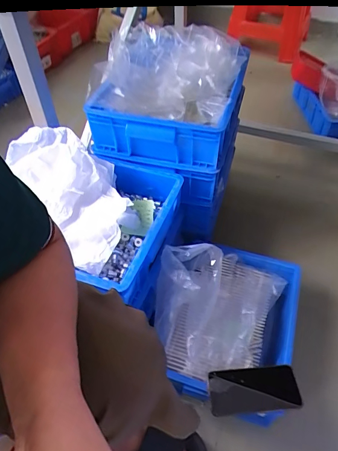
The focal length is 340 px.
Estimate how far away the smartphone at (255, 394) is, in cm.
63.1
